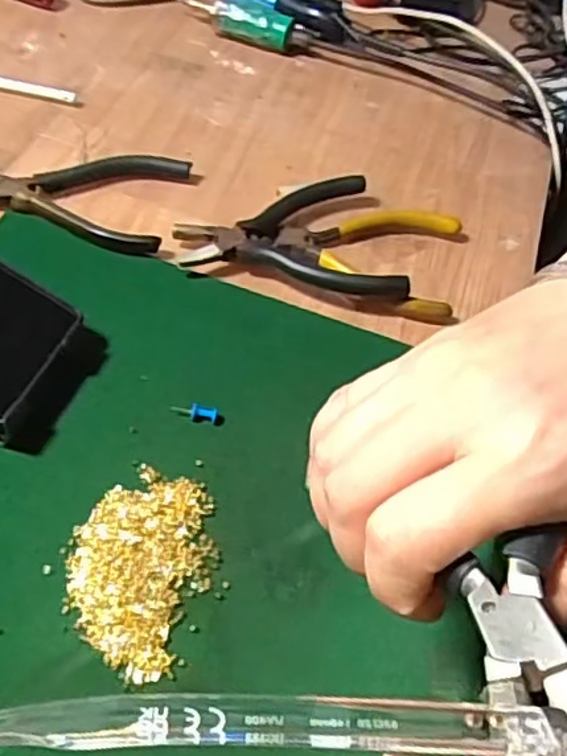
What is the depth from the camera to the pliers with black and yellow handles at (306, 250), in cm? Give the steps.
Edges: (174, 257), (451, 318)
Real size across the view: about 16.7 cm
Size in the image = sqrt((451 - 174)^2 + (318 - 257)^2) = 284 px
Focal length: about 740 px
Distance from the camera = focal length * real size / size in the image = 740 * 16.7 / 284 = 43.5 cm
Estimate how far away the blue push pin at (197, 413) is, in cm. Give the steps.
Edges: (171, 407), (223, 421)
Real size across the view: about 2.6 cm
Size in the image = sqrt((223 - 171)^2 + (421 - 407)^2) = 54 px
Distance from the camera = focal length * real size / size in the image = 740 * 2.6 / 54 = 35.6 cm
